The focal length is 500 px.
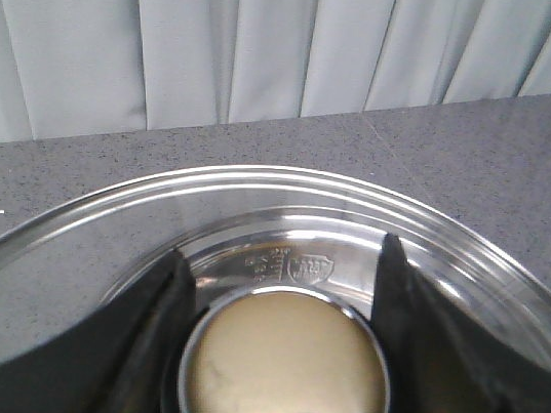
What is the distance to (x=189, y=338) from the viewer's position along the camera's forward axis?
10.1cm

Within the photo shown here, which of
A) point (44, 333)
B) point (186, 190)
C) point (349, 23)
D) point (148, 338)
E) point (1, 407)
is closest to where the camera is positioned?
point (1, 407)

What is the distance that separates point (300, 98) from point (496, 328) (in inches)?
19.12

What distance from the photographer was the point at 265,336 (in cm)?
10.0

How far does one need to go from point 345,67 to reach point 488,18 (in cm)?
19.9

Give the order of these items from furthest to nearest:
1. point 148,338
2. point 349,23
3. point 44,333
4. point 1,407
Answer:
point 349,23 → point 44,333 → point 148,338 → point 1,407

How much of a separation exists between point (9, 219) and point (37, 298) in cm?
11.2

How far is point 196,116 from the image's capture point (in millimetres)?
584

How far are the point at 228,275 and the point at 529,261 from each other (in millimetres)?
394

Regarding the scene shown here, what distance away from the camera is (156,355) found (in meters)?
0.095

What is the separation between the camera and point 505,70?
701mm

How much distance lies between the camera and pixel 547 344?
16.7 cm

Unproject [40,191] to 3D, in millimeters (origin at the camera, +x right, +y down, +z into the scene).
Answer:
(-220, -15, 485)

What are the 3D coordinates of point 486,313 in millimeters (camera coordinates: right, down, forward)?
(74, 37, 178)

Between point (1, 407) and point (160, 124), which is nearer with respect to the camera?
point (1, 407)

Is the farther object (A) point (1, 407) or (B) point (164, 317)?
(B) point (164, 317)

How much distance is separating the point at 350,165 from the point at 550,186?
238mm

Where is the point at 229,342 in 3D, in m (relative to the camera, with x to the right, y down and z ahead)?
(-0.009, 0.026, 0.099)

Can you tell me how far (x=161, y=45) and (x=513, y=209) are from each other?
1.346 ft

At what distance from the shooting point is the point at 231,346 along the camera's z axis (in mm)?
98

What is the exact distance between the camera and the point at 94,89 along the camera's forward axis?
52.2 centimetres

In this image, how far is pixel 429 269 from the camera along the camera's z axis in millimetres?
190

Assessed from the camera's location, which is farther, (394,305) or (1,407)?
(394,305)
